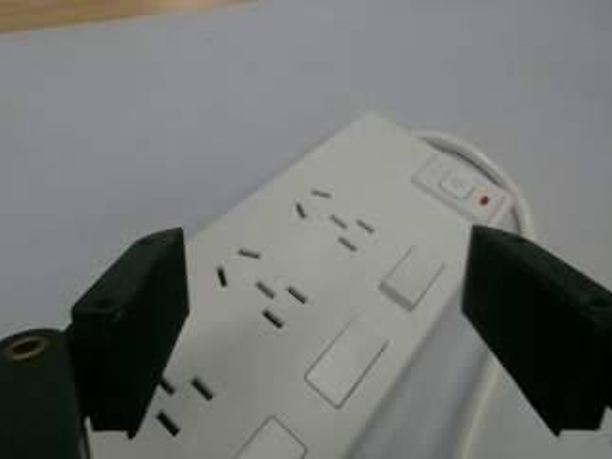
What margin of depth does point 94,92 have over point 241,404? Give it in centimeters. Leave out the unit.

10.9

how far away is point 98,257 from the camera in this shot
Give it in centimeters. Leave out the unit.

16.4

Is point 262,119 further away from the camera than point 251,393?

yes

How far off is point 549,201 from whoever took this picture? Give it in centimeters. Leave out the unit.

23.9

